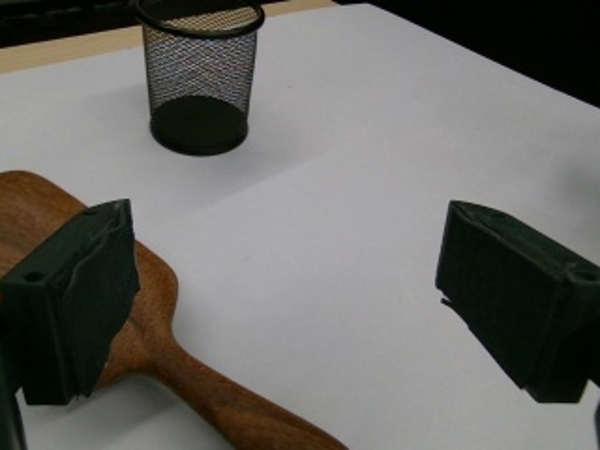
distance from camera to pixel (182, 280), in cm? Return JSON. Answer: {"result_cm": 23.7}
Work out how far pixel (158, 21) is from the camera's viewpoint. (Unit: cm) Return JSON. Answer: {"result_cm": 24.8}
Estimate the camera's range to pixel (115, 156). (Unit: cm) Return JSON. Answer: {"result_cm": 30.1}
What distance is pixel (44, 319) from the camera at, in cm? Return JSON. Answer: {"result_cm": 6.4}
Tell me the distance between pixel (368, 342) and pixel (115, 156). (Unit: cm) Return JSON. Answer: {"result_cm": 22.6}
At what distance from the camera does pixel (284, 152) appear, in cm? Return JSON. Answer: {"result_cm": 34.0}
Quick one: depth of pixel (162, 424), in cm? Return JSON. Answer: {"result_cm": 18.2}
So how far away from us is pixel (368, 342) in this picture, in cm? Return JSON. Answer: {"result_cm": 23.3}
